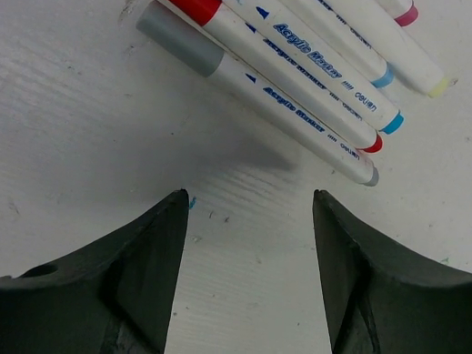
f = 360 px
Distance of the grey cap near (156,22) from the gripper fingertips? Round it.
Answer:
0.08 m
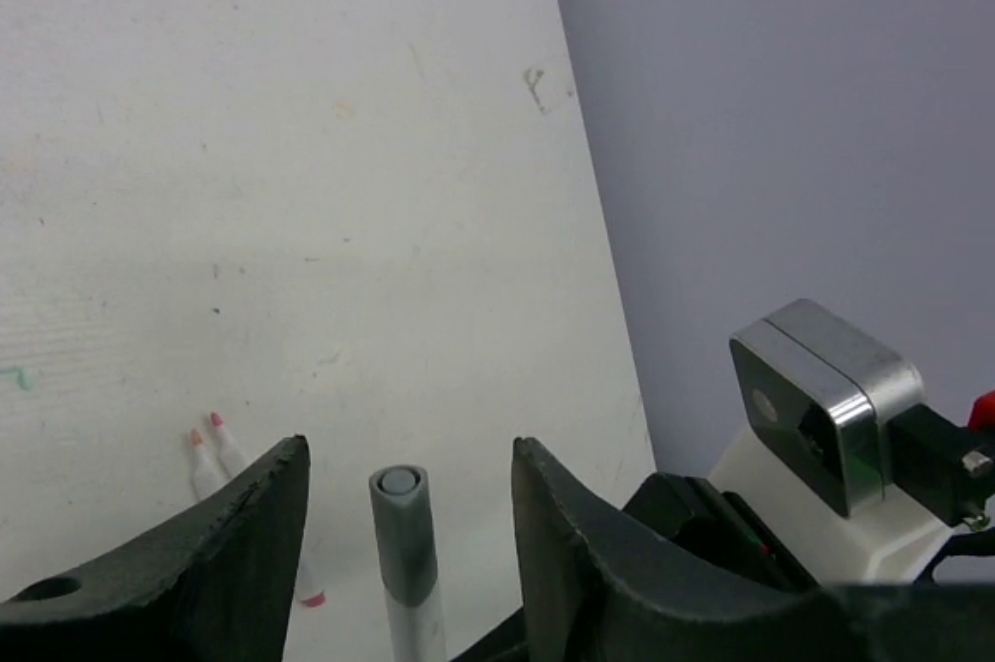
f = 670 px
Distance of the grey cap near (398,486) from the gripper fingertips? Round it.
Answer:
0.02 m
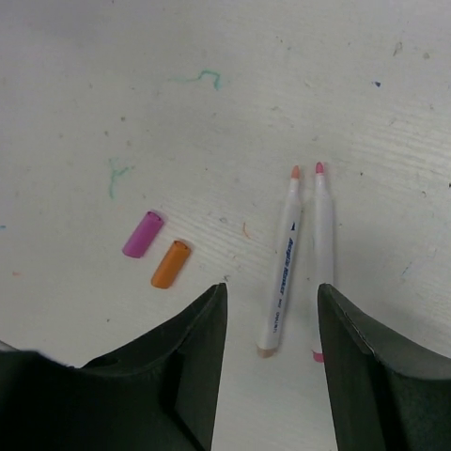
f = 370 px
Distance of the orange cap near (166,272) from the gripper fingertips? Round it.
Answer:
0.10 m
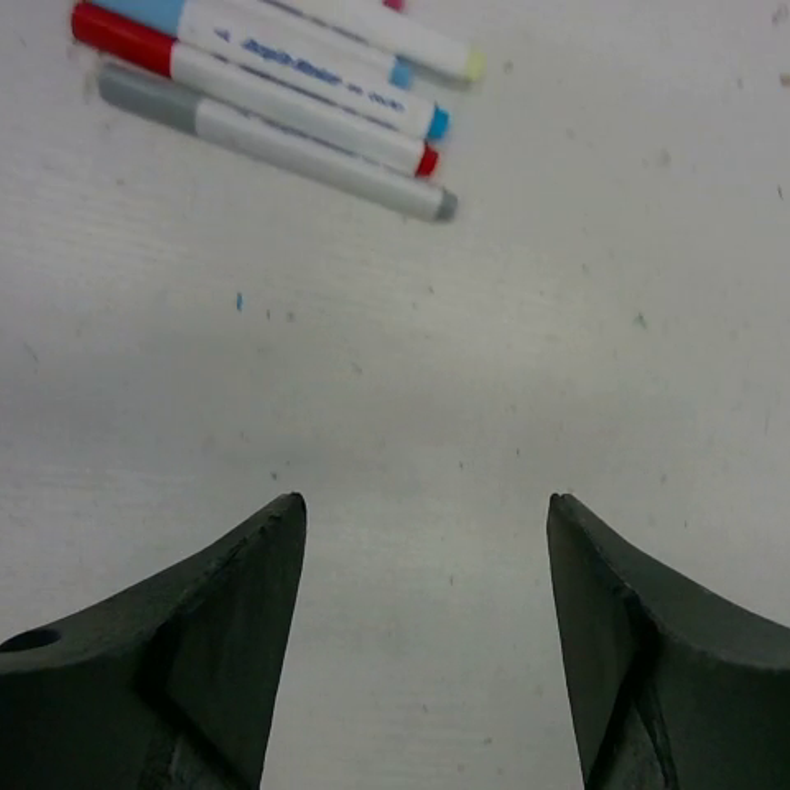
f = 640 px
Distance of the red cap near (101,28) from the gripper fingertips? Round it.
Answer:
0.19 m
